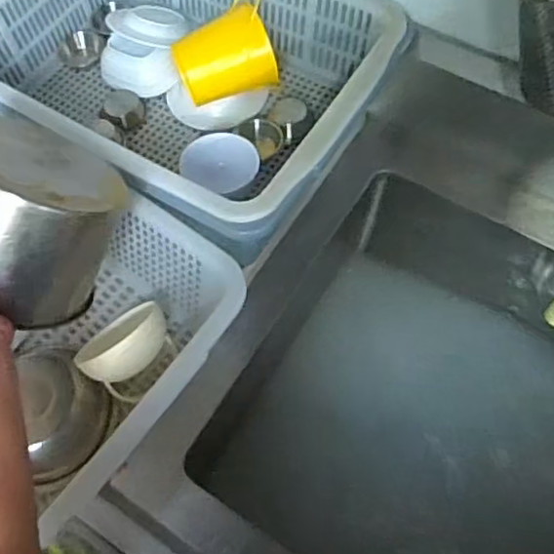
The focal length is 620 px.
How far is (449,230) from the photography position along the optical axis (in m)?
1.03

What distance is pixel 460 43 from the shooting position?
0.78 m

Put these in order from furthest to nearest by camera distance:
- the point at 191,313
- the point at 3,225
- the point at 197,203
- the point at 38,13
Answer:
the point at 38,13 → the point at 191,313 → the point at 197,203 → the point at 3,225

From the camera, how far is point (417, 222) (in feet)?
3.44

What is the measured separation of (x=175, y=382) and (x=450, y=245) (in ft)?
1.98

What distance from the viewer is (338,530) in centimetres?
90.7

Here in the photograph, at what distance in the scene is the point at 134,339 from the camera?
663mm

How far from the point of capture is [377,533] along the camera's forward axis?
3.036 feet

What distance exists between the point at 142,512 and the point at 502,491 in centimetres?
57.6

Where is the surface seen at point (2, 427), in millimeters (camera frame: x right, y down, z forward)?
(-202, 111, 445)

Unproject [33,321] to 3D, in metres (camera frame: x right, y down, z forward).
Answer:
(-0.228, 0.042, 0.567)

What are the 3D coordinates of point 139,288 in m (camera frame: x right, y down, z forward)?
(-0.174, 0.014, 0.778)

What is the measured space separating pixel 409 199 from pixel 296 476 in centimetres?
46.9

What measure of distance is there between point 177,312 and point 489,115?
48.4cm

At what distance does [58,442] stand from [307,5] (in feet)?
2.06

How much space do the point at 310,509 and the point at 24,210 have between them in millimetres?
612

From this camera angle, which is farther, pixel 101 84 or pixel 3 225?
pixel 101 84

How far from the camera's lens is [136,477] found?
0.70 meters

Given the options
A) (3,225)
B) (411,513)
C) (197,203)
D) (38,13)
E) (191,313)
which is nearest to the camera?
(3,225)

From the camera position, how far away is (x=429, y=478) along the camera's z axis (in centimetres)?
99.0

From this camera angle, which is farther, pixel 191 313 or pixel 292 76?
pixel 292 76

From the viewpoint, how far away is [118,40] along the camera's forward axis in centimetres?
86.2

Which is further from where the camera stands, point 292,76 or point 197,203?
point 292,76
